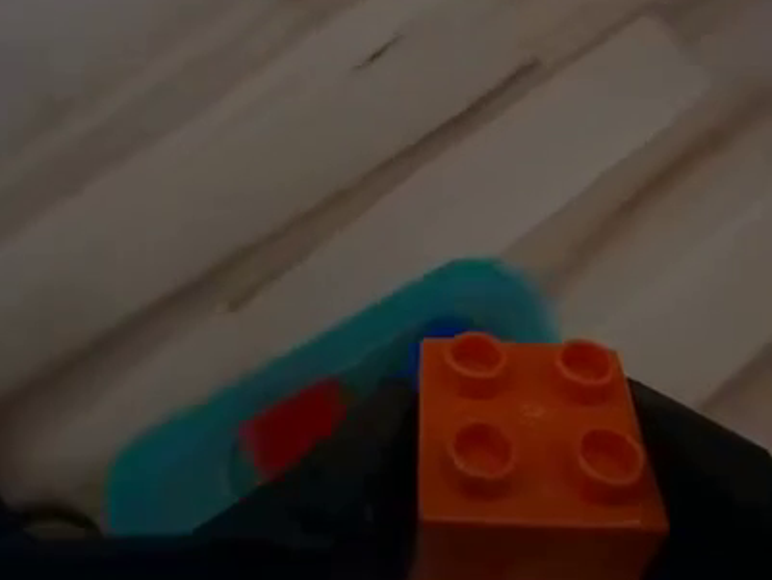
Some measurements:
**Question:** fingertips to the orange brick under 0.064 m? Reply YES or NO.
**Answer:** YES

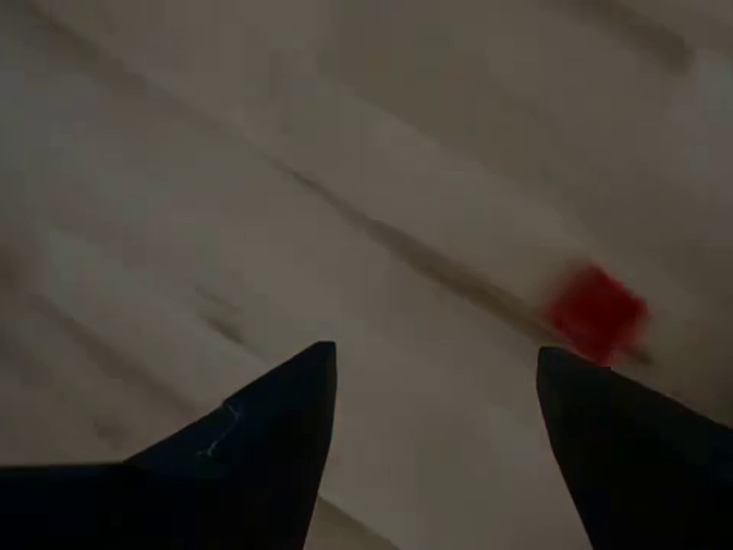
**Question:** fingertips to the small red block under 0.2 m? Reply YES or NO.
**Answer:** YES

